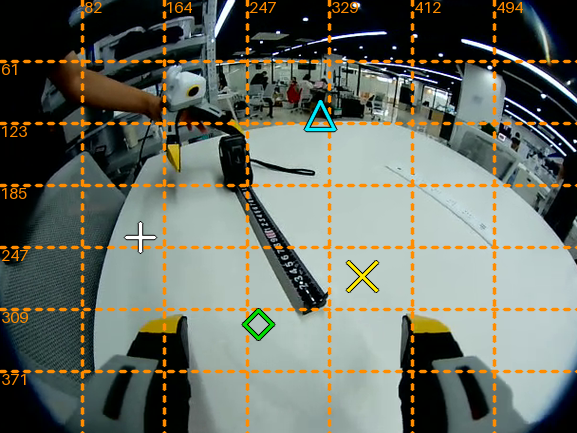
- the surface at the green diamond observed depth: 159 mm
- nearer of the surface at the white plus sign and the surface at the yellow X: the surface at the yellow X
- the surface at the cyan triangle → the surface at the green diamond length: 4891 mm
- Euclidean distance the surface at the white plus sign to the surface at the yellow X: 309 mm
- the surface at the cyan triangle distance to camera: 4294 mm
